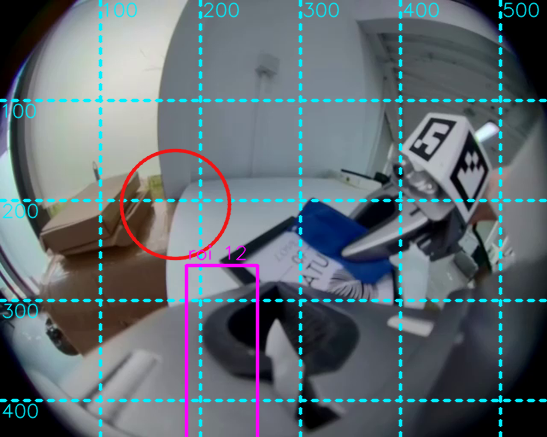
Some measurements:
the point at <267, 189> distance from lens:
41 centimetres
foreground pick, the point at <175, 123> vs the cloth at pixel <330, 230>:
the cloth at pixel <330, 230>
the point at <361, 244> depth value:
12 centimetres
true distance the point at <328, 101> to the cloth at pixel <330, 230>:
85 centimetres
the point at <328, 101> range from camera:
57 centimetres
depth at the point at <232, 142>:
43 centimetres
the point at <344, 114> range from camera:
67 centimetres
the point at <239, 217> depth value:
24 centimetres
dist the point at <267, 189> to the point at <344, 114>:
83 centimetres
